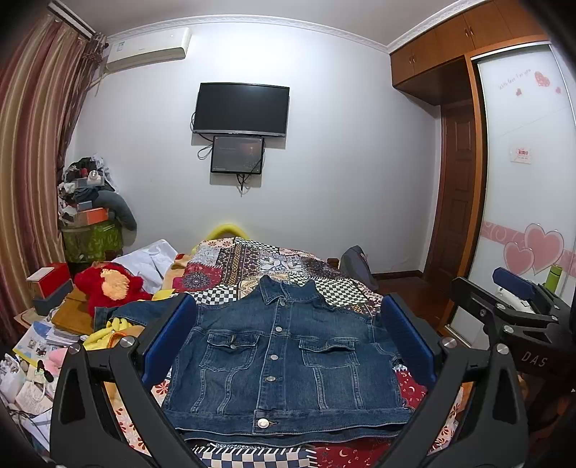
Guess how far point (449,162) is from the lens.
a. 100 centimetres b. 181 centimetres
b
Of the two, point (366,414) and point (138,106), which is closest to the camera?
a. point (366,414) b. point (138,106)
a
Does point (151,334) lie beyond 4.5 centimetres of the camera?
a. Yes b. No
a
